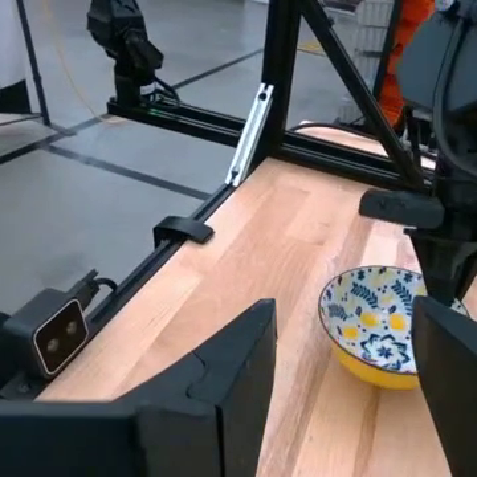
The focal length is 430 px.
**Question:** does the gripper need to shift right to line up with the floral bowl @ [369, 296]
**Answer:** yep

**Question:** How far forward until the jaws are level with the floral bowl @ [369, 296]?
**Answer:** approximately 245 millimeters

